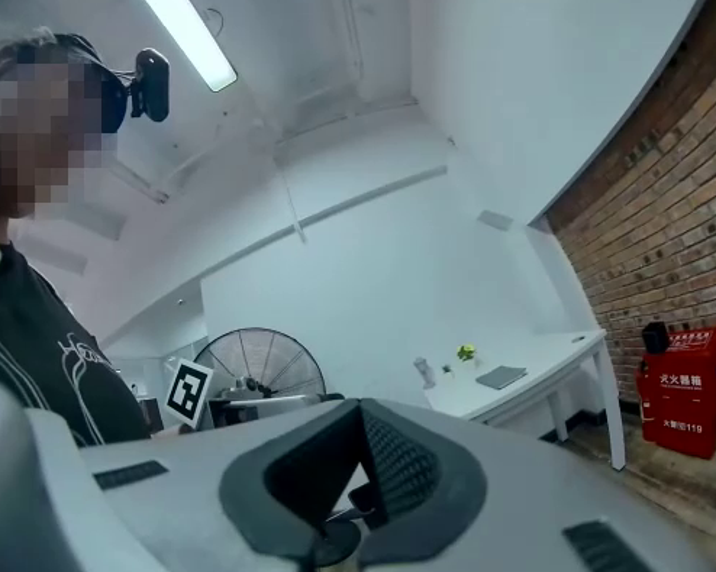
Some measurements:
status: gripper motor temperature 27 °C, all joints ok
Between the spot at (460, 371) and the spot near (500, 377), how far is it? Roughly 0.40 meters.
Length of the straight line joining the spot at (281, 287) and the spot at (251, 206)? Roughly 0.77 meters.
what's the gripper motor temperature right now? the gripper motor is at 27 °C.
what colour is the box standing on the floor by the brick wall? bright red
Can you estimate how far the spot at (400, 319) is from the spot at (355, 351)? Roughly 0.34 meters.
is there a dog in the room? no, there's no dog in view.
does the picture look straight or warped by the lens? it looks warped, with a wide fisheye-style bend to the walls and edges.
